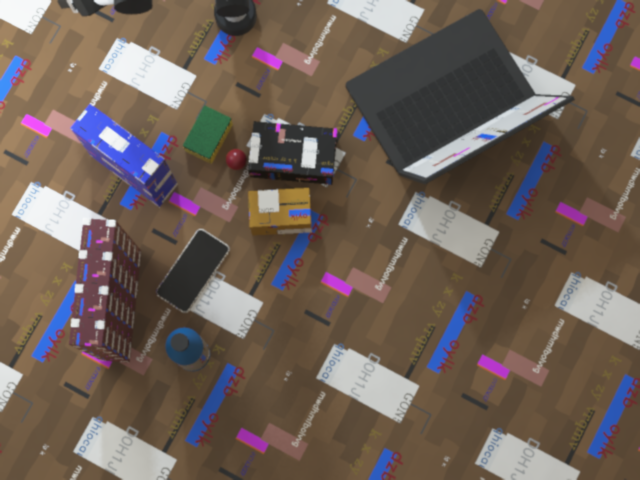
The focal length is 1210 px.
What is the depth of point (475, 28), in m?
2.34
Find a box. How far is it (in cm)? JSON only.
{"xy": [279, 211], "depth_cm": 221.2}
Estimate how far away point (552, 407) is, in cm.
221.4
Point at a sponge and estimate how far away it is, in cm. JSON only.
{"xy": [208, 134], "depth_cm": 228.0}
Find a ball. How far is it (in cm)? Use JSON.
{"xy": [236, 159], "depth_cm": 227.0}
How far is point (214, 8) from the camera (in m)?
2.34
